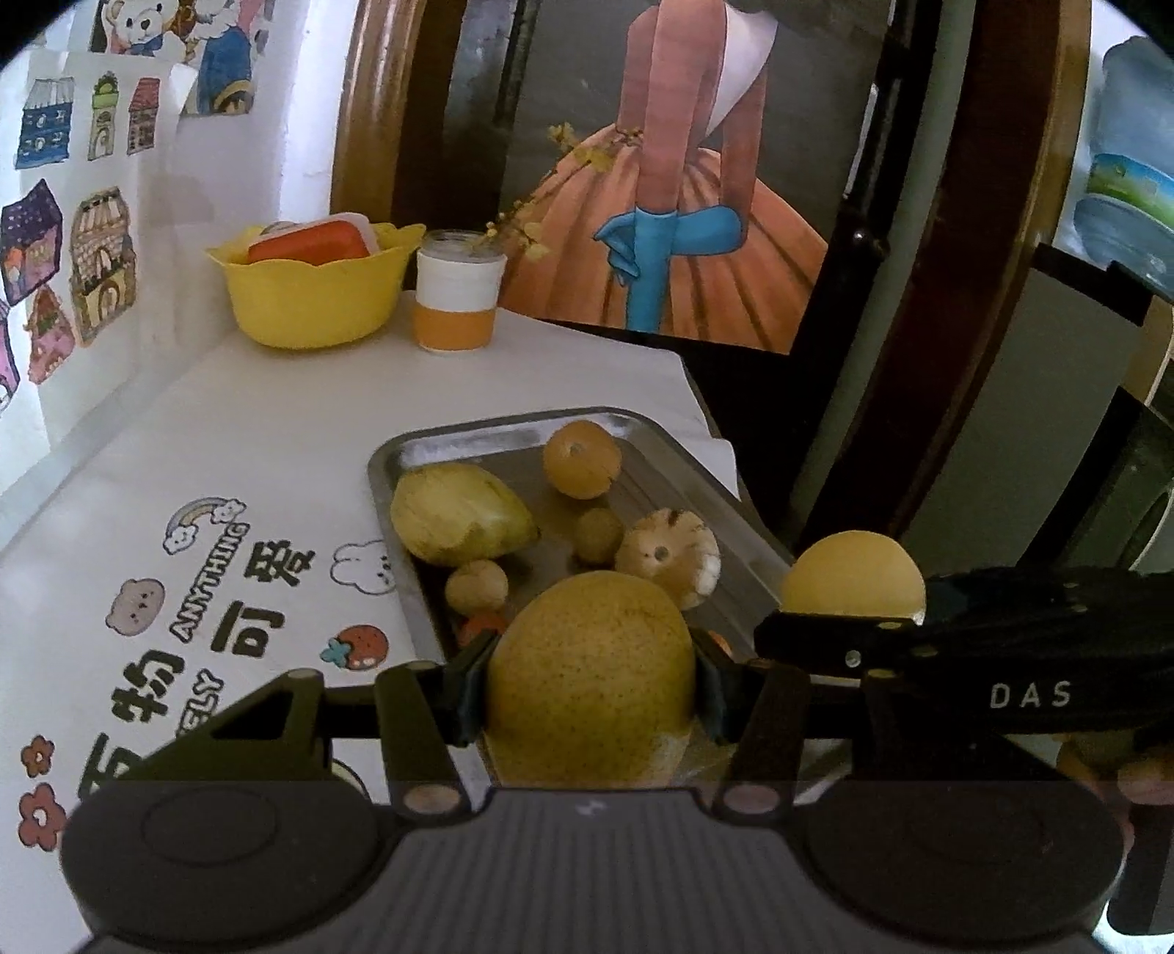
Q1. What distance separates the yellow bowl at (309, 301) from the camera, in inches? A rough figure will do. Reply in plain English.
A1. The yellow bowl at (309, 301) sits 15 in from the camera.

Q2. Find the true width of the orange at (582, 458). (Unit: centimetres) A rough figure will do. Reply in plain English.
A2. To fit around the orange at (582, 458), the fingers should spread 5 cm.

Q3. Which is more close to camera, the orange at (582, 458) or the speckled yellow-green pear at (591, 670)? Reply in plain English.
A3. Out of the orange at (582, 458) and the speckled yellow-green pear at (591, 670), closest to the camera is the speckled yellow-green pear.

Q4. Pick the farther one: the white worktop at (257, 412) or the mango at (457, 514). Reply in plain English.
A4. Comparing the white worktop at (257, 412) with the mango at (457, 514), the object at greater depth is the white worktop.

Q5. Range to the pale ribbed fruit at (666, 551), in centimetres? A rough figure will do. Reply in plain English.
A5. The depth of the pale ribbed fruit at (666, 551) is 25 cm.

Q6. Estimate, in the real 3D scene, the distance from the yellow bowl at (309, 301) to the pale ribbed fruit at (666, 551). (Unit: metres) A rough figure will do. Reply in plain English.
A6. distance from the yellow bowl at (309, 301) to the pale ribbed fruit at (666, 551) is roughly 0.36 m

